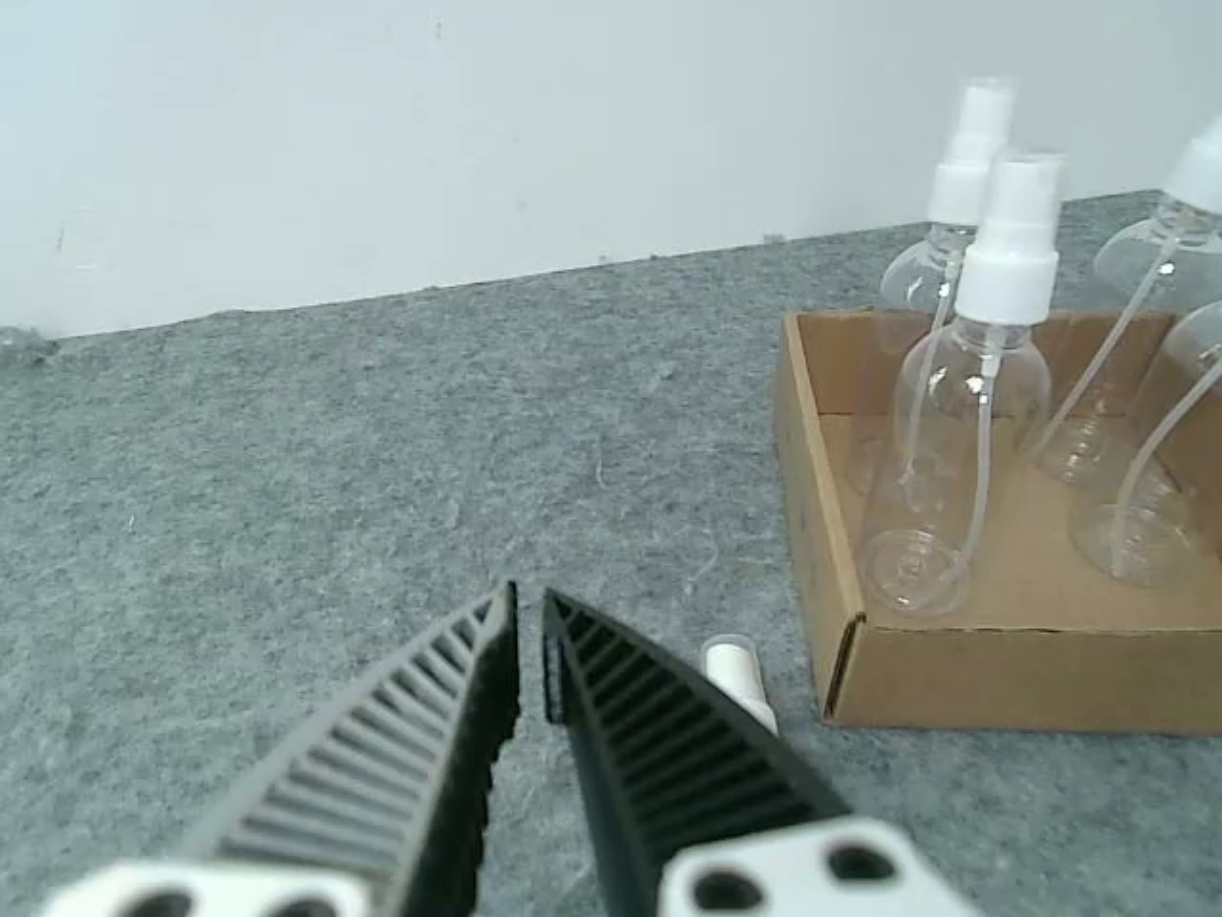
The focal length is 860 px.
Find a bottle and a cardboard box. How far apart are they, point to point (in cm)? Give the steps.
Bottle: pixel (1007, 258), depth ~ 20.3 cm
Cardboard box: pixel (1054, 644), depth ~ 20.6 cm
Gap in the image plane ~ 9.2 cm
Depth gap = 20.6 - 20.3 = 0.3 cm
Distance = sqrt(gap in the image plane**2 + depth gap**2) = sqrt(9.2**2 + 0.3**2) = 9.2 cm
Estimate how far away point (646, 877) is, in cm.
7.7
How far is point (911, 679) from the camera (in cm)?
22.1
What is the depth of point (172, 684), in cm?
26.2
